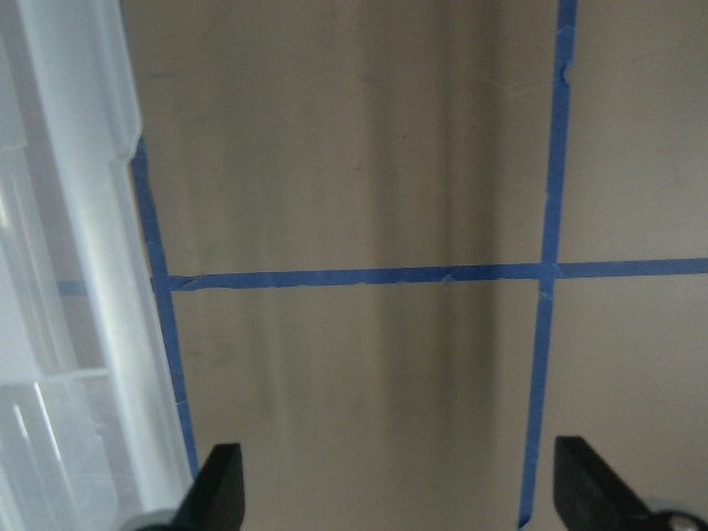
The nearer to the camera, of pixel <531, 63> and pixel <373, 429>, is pixel <531, 63>.
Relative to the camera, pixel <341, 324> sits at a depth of 12.9 inches.
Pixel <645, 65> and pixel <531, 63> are 2.5 inches apart.
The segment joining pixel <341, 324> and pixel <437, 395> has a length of 3.2 inches.
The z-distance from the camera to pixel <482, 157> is 11.6 inches.
